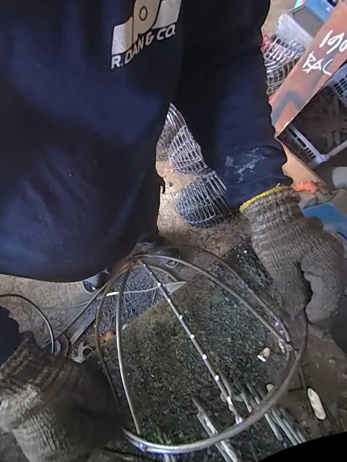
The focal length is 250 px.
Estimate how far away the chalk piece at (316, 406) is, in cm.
32.3
